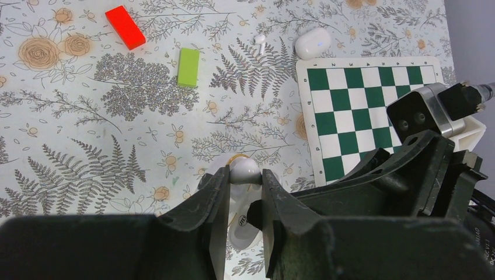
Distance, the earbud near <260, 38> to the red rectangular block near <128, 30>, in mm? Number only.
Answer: 183
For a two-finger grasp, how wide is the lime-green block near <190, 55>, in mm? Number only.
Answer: 25
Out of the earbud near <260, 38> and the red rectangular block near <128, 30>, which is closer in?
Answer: red rectangular block
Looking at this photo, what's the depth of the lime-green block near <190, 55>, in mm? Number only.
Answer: 340
